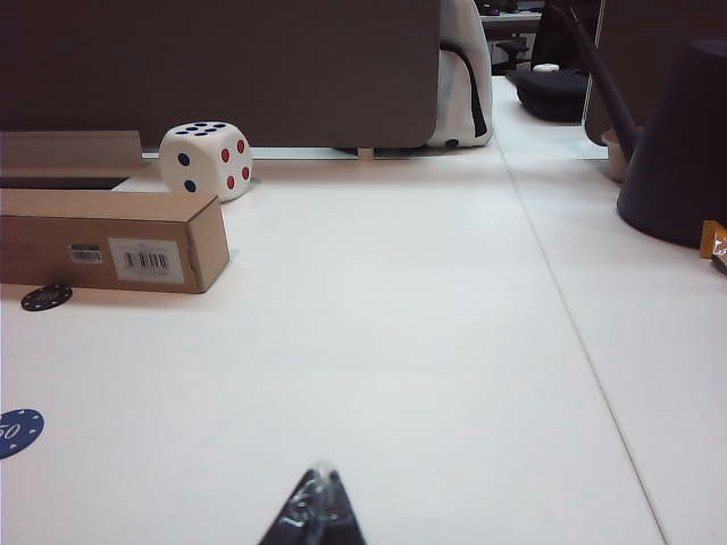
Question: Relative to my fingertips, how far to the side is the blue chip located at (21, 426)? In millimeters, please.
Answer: left by 203

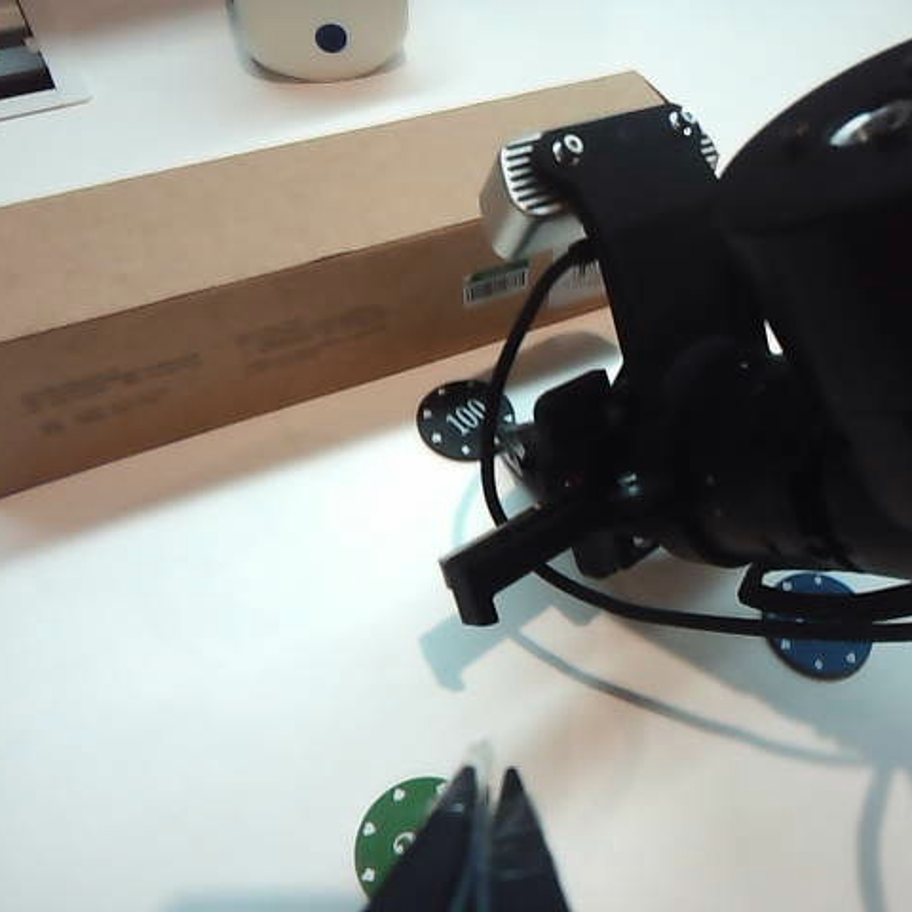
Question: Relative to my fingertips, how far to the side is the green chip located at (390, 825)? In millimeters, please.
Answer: left by 44

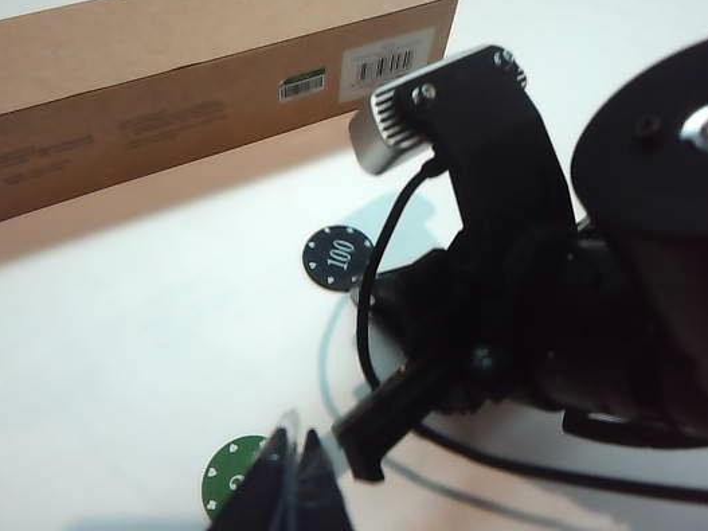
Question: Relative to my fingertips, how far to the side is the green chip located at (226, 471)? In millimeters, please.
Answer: left by 44

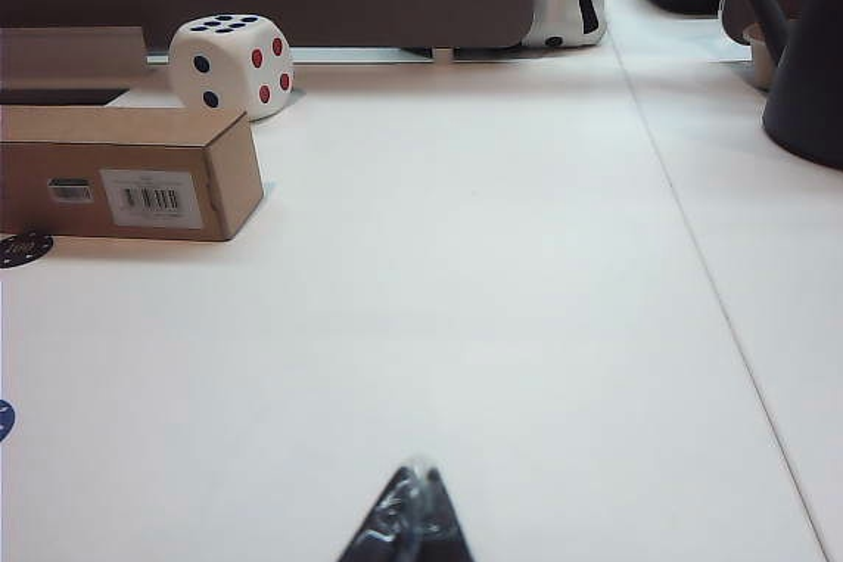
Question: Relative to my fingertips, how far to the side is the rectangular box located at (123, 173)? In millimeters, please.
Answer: left by 220

